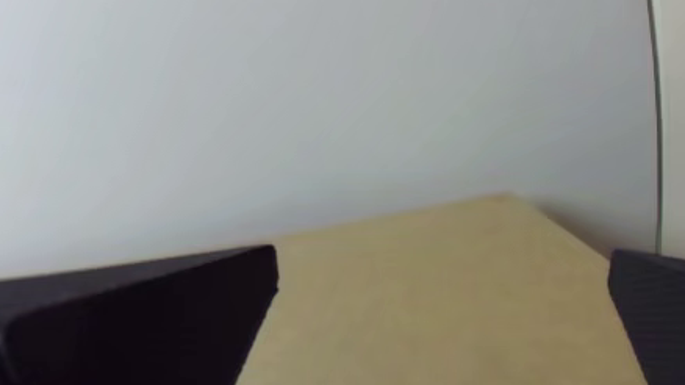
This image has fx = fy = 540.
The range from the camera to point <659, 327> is 8.1 centimeters.
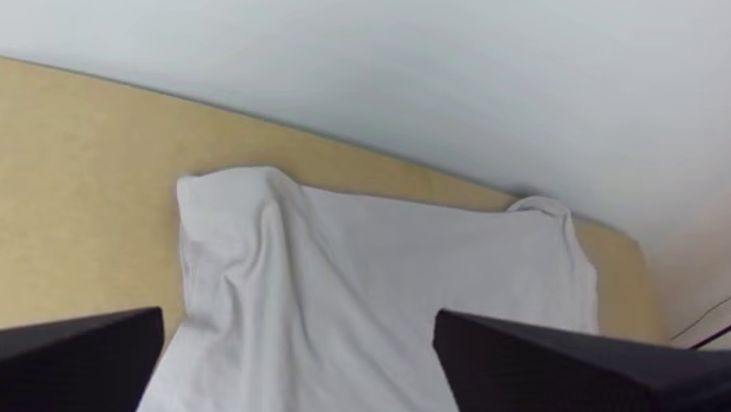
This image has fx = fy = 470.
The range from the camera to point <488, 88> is 54.0 centimeters.
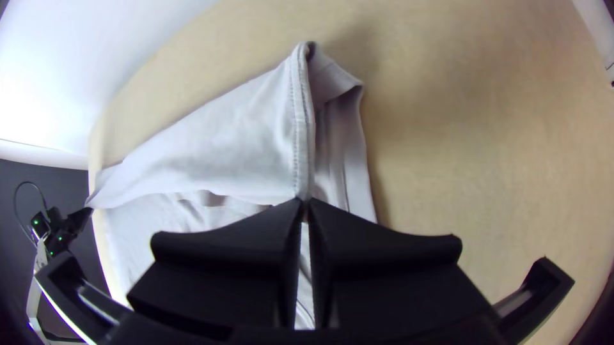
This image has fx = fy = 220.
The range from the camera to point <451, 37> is 12.0 centimeters.
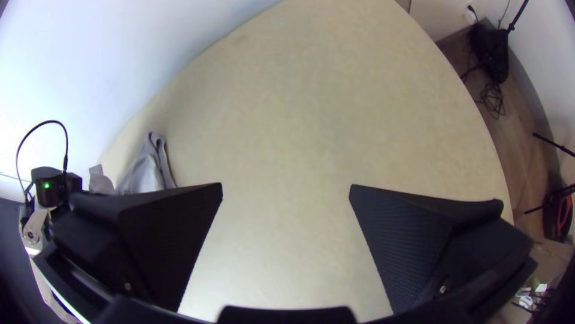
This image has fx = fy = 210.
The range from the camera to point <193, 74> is 42.8 centimeters.
